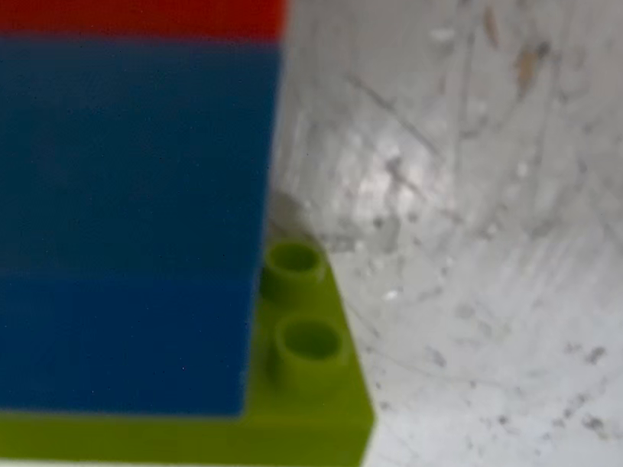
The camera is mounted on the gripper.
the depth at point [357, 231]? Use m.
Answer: Approx. 0.085 m
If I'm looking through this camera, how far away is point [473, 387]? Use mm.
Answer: Approx. 109 mm
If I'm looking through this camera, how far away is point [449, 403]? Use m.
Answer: Approx. 0.110 m
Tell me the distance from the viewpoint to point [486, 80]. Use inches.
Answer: Approx. 3.0 in
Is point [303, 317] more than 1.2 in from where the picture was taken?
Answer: Yep
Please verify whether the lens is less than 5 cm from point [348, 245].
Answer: Nope
